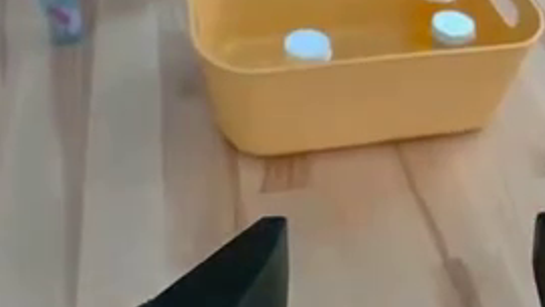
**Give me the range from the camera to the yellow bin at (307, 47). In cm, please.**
36.9 cm

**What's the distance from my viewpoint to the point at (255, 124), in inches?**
14.5 in

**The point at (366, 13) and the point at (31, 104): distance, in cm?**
22.9 cm

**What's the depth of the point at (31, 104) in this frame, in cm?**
43.9 cm

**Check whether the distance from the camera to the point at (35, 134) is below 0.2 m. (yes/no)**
No

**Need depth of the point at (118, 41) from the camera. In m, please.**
0.484 m

